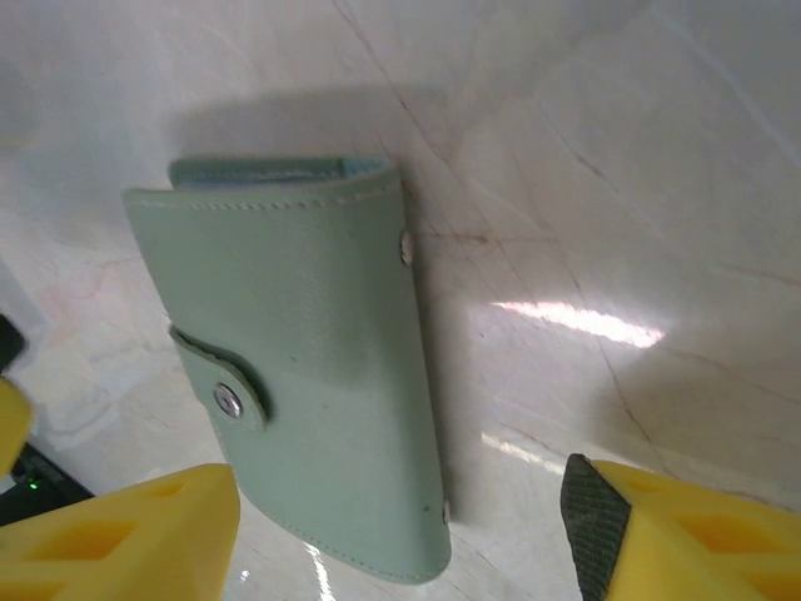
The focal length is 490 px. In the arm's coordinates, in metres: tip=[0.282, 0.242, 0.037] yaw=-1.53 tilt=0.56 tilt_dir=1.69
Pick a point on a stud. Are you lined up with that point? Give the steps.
Stud: pixel (228, 401)
Going straight down, the gripper lands at: (466, 403)
Gap right in the image ~ -0.052 m
Gap up in the image ~ -0.004 m
Image right, in the arm's axes = (cos(yaw), sin(yaw)) = (cos(-1.53), sin(-1.53)) = (0.041, -0.999)
Image up, in the arm's axes = (-sin(yaw), cos(yaw)) = (0.999, 0.041)
Move = gap right * image right + gap up * image up = -0.052 * (0.041, -0.999) + (-0.004) * (0.999, 0.041) = (-0.006, 0.052) m
Goal = tip + move = (0.282, 0.242) + (-0.006, 0.052) = (0.276, 0.294) m
Length of the move = sqrt((-0.006)**2 + 0.052**2) = 0.052 m
Lined up (within 0.02 m)? 0.052 >= 0.02, so no
